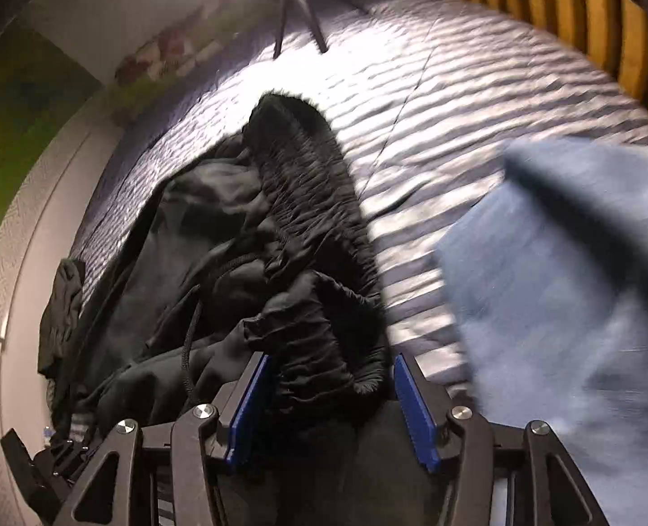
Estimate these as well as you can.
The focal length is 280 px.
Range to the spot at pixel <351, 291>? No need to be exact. ~135 millimetres.
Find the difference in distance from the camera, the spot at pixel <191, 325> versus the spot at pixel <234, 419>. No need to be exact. ~106 millimetres.
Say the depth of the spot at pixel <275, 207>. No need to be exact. ~181 millimetres.
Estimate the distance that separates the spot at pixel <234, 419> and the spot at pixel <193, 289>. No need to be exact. ~133 millimetres.
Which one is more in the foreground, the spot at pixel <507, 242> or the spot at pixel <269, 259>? The spot at pixel <507, 242>.
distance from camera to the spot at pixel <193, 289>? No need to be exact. ~181 millimetres.
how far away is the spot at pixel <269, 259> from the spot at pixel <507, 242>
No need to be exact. ~130 millimetres.
